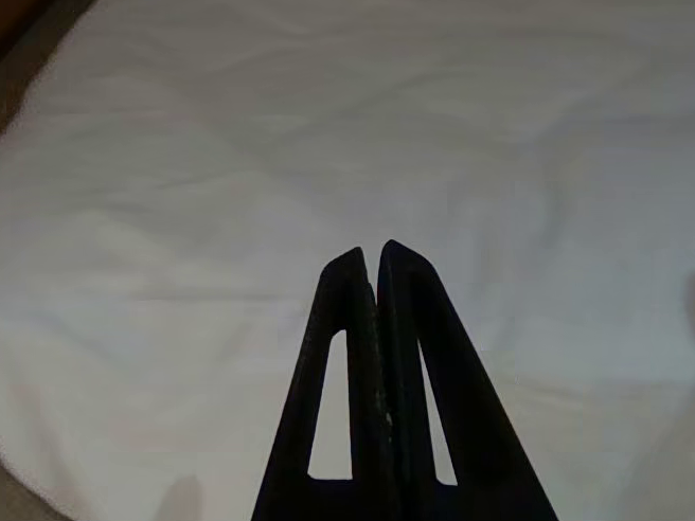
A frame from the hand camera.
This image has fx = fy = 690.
Query: Distance from camera: which is greater, the spot at pixel (106,456) or the spot at pixel (195,84)? Format: JSON
Result: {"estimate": "spot at pixel (195,84)"}
Query: Distance from camera: which is greater, the spot at pixel (302,259) or the spot at pixel (147,90)? Format: JSON
Result: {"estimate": "spot at pixel (147,90)"}
Query: Distance from camera: which is greater, the spot at pixel (56,15) or the spot at pixel (546,417)? Format: JSON
Result: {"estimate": "spot at pixel (56,15)"}
Query: what is distance of the spot at pixel (563,259) to the camera
Answer in m. Format: JSON
Result: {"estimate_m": 0.374}
Query: How far from the spot at pixel (106,456) is the spot at pixel (147,90), in m? Format: JSON
Result: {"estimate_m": 0.249}
